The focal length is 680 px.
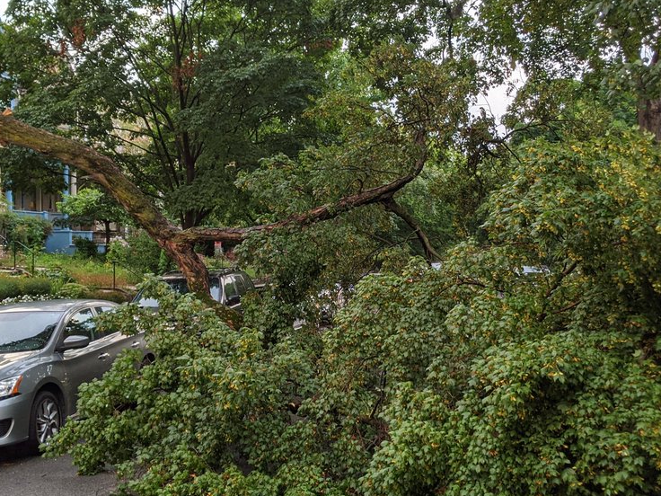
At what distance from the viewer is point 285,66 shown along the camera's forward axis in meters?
15.8

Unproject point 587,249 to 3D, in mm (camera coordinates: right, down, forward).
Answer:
(1866, 9, 4894)

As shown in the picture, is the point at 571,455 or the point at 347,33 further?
the point at 347,33

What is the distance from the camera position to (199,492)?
5380 mm

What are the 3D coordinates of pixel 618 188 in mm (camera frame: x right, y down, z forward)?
(2004, -416, 4695)

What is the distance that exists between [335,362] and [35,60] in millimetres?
15061

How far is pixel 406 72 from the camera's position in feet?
32.0

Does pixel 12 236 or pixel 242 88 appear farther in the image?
pixel 12 236

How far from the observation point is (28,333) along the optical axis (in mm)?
8015

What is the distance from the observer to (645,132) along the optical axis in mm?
5152

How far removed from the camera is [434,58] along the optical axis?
16.2m

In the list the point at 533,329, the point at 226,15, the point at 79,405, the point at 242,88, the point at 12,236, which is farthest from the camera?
the point at 12,236

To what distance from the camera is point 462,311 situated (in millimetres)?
5079

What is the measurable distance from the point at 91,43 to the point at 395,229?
36.0 feet

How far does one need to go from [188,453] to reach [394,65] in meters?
6.45

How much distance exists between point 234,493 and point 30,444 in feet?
10.1

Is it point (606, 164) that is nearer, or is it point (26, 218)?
point (606, 164)

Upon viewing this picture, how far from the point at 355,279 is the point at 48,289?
12.6 meters

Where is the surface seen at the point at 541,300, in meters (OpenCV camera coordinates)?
(1.68, 0.42, 5.38)

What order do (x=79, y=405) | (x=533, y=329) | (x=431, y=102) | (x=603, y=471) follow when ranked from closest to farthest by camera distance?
1. (x=603, y=471)
2. (x=533, y=329)
3. (x=79, y=405)
4. (x=431, y=102)

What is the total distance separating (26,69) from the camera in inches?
705

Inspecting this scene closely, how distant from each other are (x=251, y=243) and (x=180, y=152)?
1259 centimetres

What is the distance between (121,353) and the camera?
6.56m
